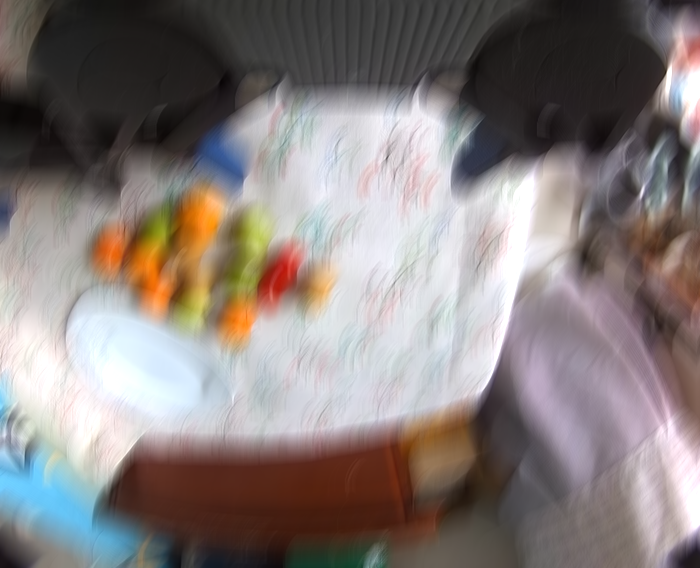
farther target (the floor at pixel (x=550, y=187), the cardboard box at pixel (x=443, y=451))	The floor.
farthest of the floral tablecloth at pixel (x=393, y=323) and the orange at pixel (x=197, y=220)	The floral tablecloth.
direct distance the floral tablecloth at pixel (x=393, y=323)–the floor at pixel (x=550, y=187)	0.541 m.
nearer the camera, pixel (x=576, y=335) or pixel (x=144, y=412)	Pixel (x=144, y=412).
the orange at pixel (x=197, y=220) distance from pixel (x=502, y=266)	0.254 m.
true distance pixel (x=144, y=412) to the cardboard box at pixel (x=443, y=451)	0.480 m.
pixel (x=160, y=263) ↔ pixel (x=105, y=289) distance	0.088 m.
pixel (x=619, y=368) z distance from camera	0.391 m.
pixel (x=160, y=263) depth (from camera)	0.226 m.
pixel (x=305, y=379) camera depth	0.340 m.
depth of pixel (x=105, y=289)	0.245 m.
